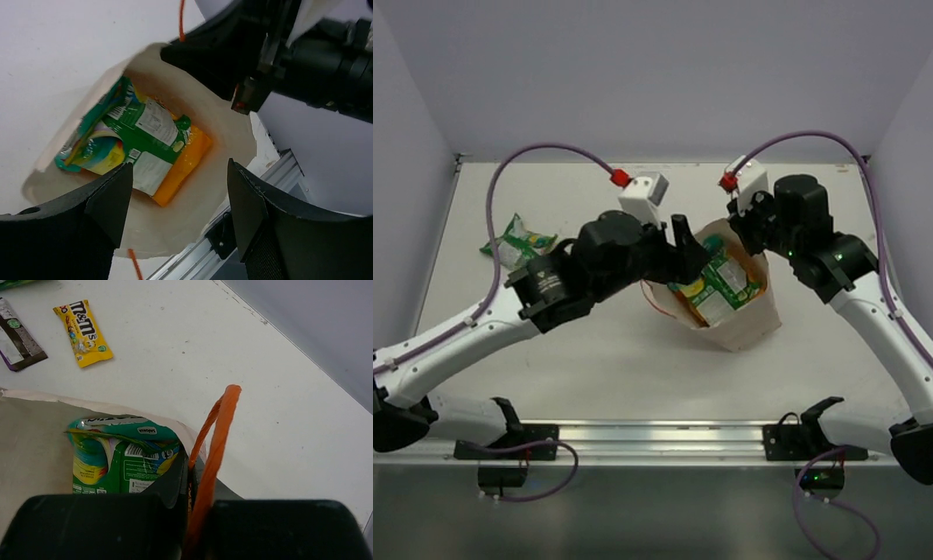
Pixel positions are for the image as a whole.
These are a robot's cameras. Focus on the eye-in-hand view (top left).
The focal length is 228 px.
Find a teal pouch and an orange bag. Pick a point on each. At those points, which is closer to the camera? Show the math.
Teal pouch: pixel (90, 123), depth ≈ 26.2 cm
Orange bag: pixel (186, 167), depth ≈ 33.8 cm
Depths: 26.2 < 33.8
Closer to the camera: teal pouch
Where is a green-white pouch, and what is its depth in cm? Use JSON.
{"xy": [153, 137], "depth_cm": 30.2}
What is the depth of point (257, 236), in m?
0.089
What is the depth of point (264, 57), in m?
0.116
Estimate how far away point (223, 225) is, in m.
0.515
